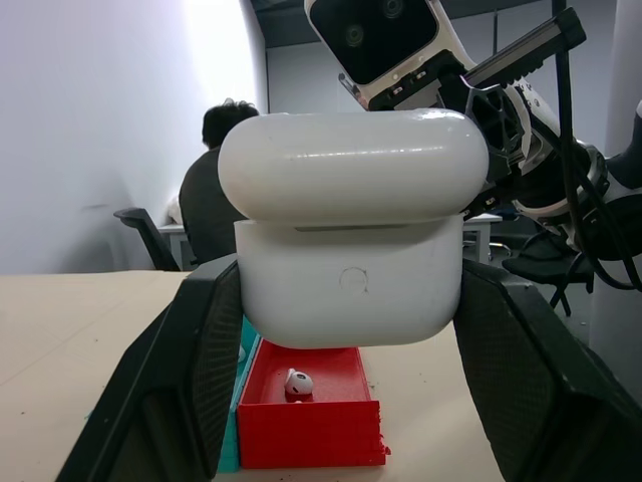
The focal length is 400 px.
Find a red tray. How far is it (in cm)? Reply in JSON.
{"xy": [312, 410], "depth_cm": 21.4}
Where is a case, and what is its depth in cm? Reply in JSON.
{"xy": [351, 236], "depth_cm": 8.5}
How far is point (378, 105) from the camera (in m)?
0.179
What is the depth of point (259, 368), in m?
0.291
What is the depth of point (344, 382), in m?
0.315
